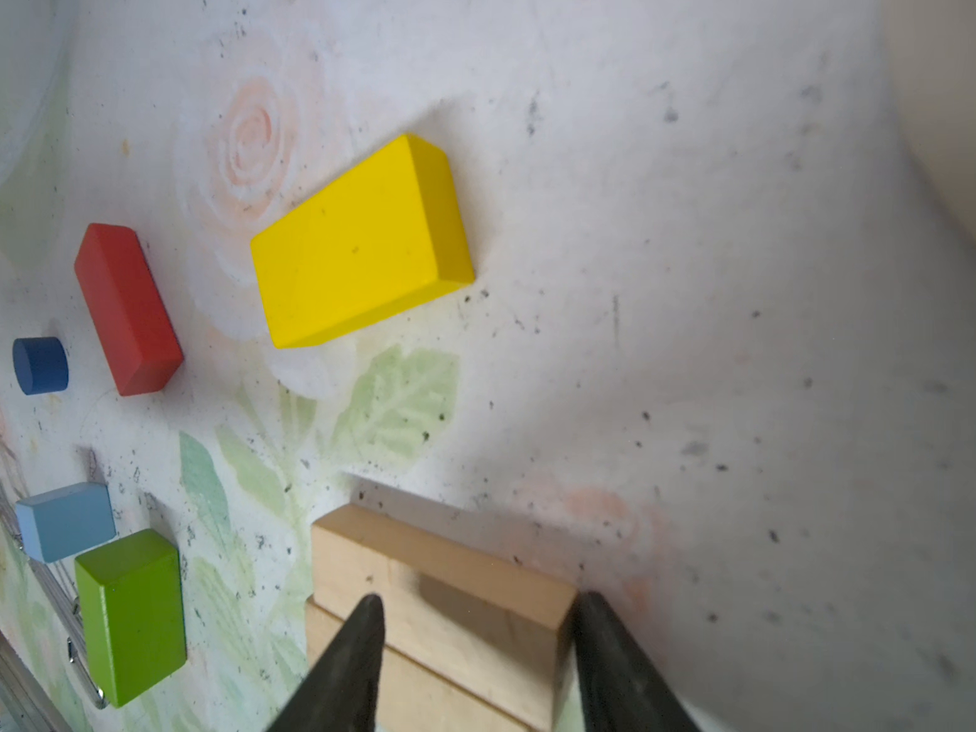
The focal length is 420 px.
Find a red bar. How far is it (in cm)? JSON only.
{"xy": [134, 327], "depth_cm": 16.4}
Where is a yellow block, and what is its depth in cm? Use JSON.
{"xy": [363, 254], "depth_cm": 9.7}
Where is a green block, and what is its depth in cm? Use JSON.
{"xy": [129, 584], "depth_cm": 18.4}
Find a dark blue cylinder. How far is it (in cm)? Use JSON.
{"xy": [41, 366], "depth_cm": 23.4}
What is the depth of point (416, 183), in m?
0.087
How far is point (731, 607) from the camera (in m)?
0.081
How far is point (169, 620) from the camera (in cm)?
20.1
